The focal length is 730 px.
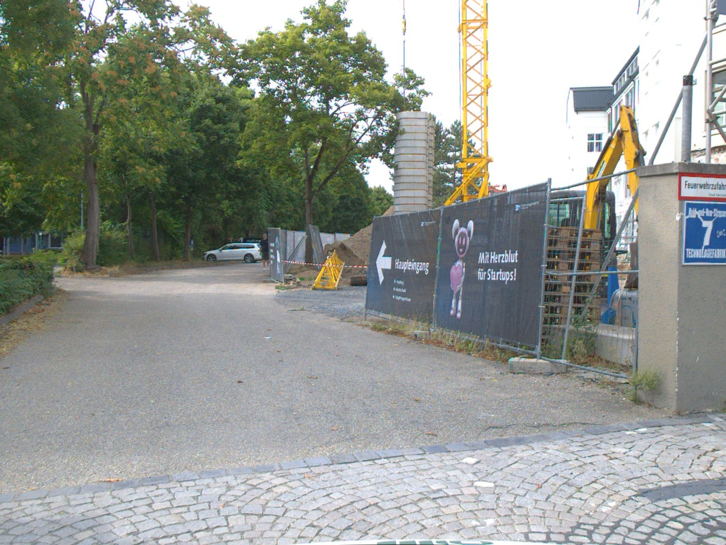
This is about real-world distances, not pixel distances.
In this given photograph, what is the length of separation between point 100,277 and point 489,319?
23255mm

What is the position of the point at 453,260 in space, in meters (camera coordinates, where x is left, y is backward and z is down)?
(-1.33, -10.76, -0.18)

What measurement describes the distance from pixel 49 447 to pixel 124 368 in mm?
3425

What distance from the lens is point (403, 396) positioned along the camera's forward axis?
7.09 meters

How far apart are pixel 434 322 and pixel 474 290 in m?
1.22

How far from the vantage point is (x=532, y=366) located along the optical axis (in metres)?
7.80

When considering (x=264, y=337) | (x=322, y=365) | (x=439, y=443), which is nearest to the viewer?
(x=439, y=443)

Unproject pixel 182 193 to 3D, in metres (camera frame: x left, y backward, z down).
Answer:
(10.74, -44.25, -4.47)

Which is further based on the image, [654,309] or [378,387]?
[378,387]

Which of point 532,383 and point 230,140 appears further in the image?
point 230,140

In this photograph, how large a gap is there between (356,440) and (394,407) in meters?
1.18

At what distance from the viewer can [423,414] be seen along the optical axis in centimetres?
617

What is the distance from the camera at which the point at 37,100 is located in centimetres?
1568

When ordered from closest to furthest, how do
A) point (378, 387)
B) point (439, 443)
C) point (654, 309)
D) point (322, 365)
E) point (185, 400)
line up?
point (439, 443)
point (654, 309)
point (185, 400)
point (378, 387)
point (322, 365)

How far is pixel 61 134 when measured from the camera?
18911mm

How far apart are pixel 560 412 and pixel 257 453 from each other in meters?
2.62

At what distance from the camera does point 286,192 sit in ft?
226

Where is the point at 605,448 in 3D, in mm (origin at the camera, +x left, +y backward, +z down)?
(-1748, -5210, 1209)

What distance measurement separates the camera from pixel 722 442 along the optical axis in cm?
538

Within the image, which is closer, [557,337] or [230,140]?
[557,337]

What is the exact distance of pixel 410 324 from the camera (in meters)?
12.2

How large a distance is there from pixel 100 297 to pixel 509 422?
16.8 metres

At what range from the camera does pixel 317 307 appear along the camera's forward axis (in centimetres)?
1880
